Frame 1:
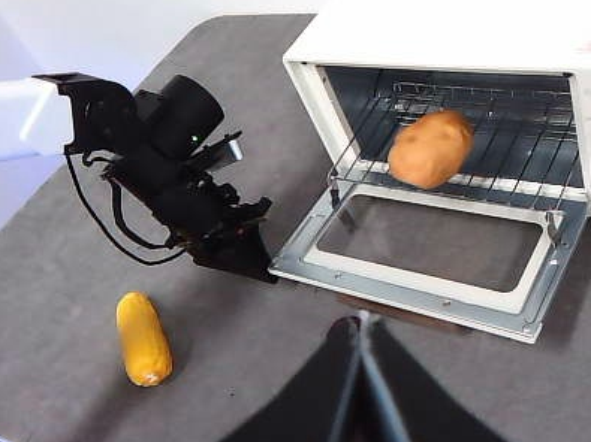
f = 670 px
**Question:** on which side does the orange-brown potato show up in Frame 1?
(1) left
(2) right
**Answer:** 2

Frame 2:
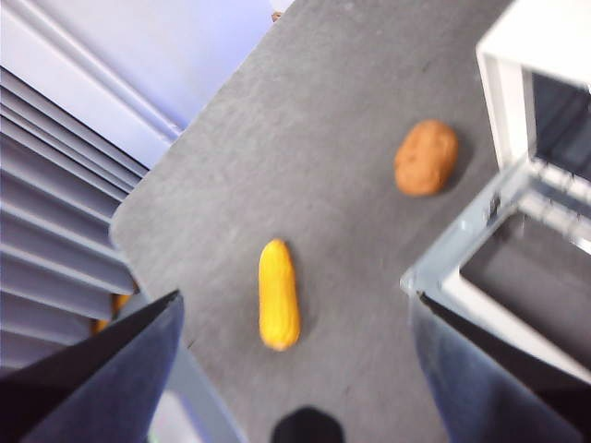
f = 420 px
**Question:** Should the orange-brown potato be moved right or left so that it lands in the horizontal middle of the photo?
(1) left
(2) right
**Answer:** 1

